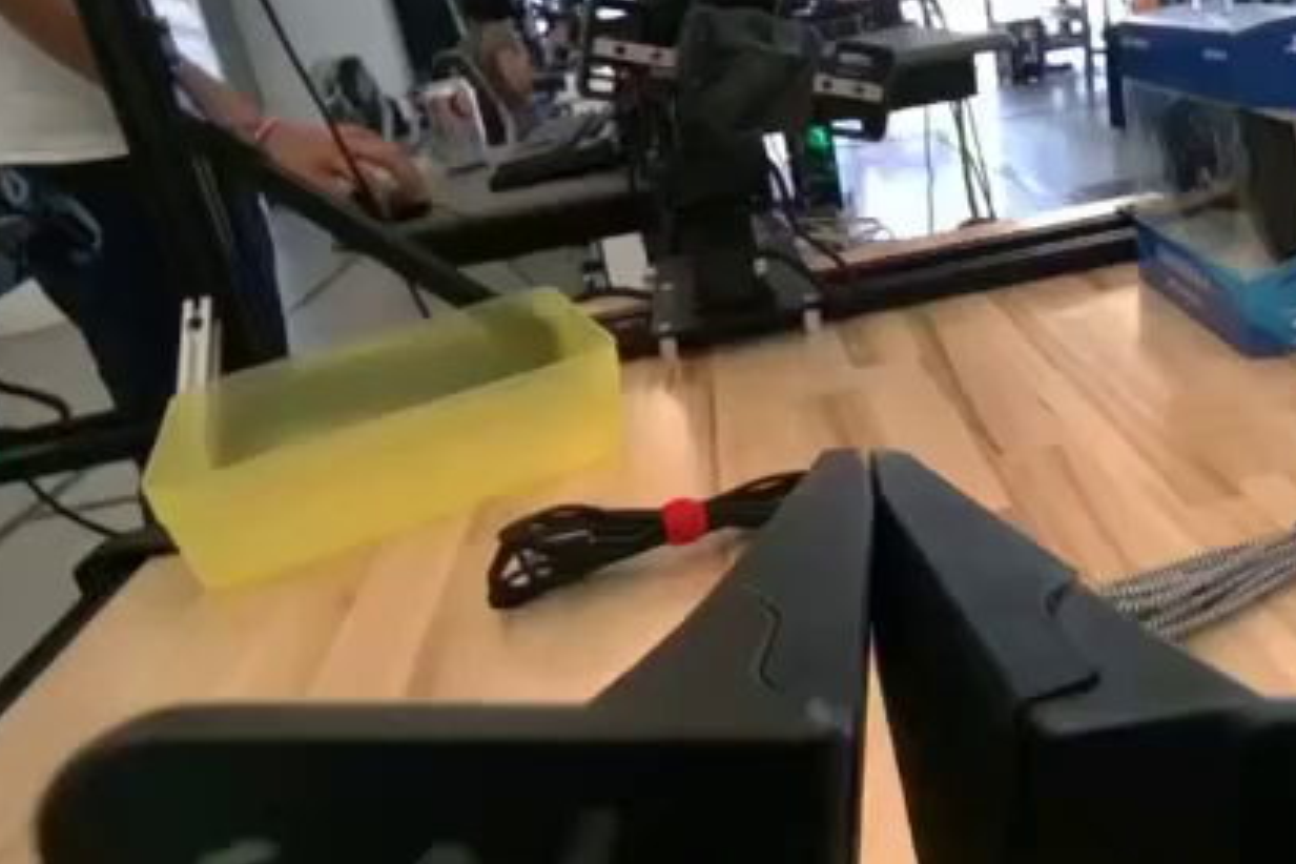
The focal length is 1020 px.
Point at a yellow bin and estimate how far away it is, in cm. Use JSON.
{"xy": [354, 443], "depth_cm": 54.0}
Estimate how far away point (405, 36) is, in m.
5.122
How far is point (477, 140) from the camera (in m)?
1.476
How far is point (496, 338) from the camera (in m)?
0.736
